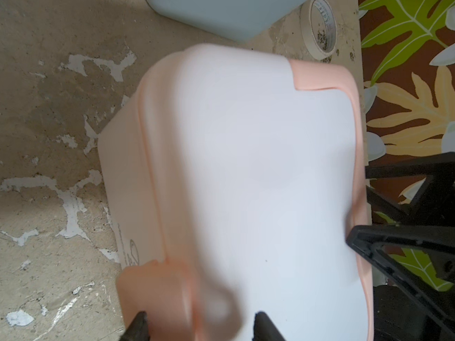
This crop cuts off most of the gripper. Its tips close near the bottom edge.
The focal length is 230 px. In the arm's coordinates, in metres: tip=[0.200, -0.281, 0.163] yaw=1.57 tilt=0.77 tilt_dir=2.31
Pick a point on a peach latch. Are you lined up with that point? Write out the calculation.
Peach latch: at (156, 305)
Spot straight below the gripper: (202, 326)
Gap right in the picture ≈ -0.017 m
Gap up in the picture ≈ 0.010 m
Picture right, in the arm's axes = (cos(yaw), sin(yaw)) = (cos(1.57), sin(1.57)) = (0.001, 1.000)
Picture up, in the arm's axes = (-sin(yaw), cos(yaw)) = (-1.000, 0.001)
Move = gap right × picture right + gap up × picture up = -0.017 × (0.001, 1.000) + 0.010 × (-1.000, 0.001) = (-0.010, -0.017) m
Goal = tip + move = (0.200, -0.281) + (-0.010, -0.017) = (0.190, -0.298) m
Distance to move = √((-0.010)² + (-0.017)²) = 0.01972 m
Lined up (within 0.02 m)? 0.01972 < 0.02, so yes
